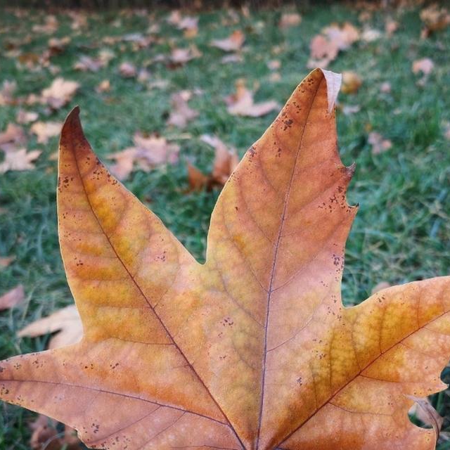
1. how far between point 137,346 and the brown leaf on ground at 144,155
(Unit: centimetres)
87.6 cm
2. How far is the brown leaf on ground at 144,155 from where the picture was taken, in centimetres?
121.9 cm
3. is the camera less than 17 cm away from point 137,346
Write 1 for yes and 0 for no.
0
